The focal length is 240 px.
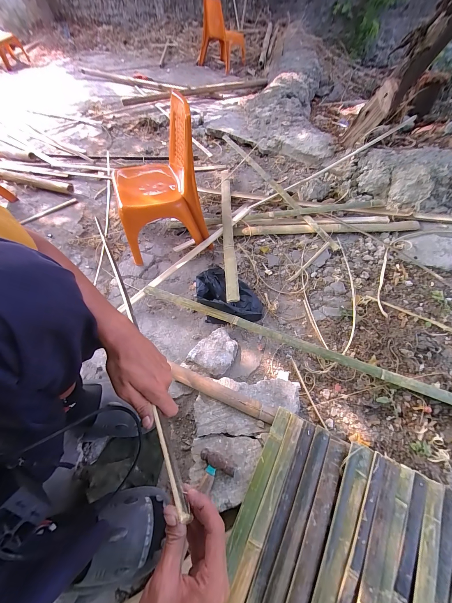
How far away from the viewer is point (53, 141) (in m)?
1.619

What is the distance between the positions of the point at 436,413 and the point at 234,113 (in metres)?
1.938

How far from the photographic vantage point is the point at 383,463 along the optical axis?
491 millimetres

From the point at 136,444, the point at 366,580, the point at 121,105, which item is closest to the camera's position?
the point at 366,580

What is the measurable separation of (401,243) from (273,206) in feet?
1.666

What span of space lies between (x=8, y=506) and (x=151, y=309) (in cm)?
58.0

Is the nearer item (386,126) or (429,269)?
(429,269)

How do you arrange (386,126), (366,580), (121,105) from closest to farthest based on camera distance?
(366,580), (386,126), (121,105)

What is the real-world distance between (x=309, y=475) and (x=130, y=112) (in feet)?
8.193

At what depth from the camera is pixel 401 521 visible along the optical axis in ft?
1.469

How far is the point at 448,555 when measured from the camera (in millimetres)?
431

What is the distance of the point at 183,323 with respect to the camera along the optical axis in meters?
0.760

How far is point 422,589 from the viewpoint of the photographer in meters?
0.402

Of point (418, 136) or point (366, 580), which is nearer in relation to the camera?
point (366, 580)

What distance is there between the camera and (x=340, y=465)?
0.487 m

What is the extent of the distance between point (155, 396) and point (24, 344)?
0.571 feet

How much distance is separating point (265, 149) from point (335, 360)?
3.826 feet

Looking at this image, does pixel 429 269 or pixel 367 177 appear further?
pixel 367 177

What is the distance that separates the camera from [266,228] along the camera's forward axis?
928mm

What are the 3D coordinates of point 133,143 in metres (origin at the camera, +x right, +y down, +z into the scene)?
(-0.615, -1.046, 1.578)

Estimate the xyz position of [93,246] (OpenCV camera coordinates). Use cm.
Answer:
(-56.1, -23.3, 100.4)

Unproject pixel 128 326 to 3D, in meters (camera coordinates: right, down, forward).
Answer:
(-0.149, 0.039, 0.364)

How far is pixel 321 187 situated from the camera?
3.179 feet
